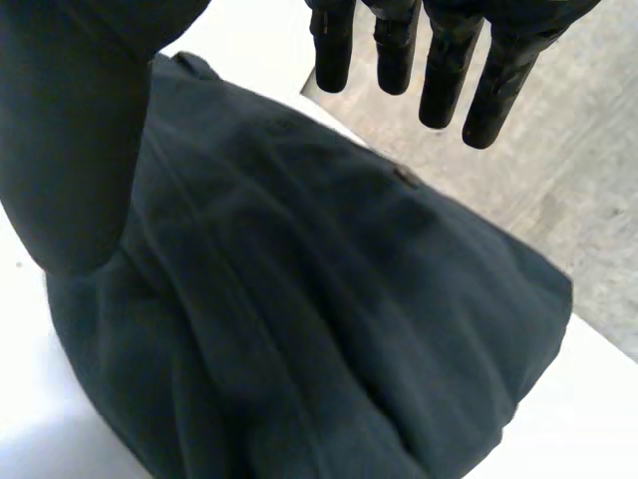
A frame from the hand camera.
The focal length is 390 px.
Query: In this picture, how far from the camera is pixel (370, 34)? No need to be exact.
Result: approximately 84 cm
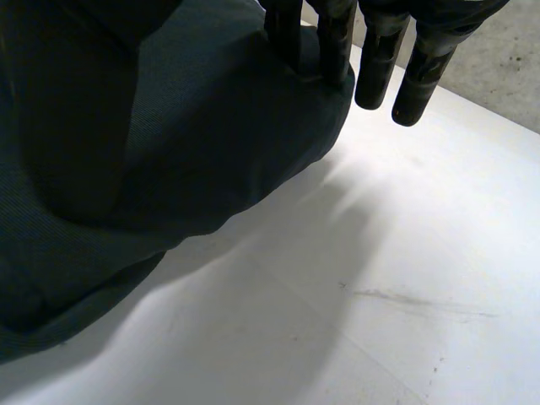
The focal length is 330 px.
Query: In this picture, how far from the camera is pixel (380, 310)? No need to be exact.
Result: approximately 16 cm
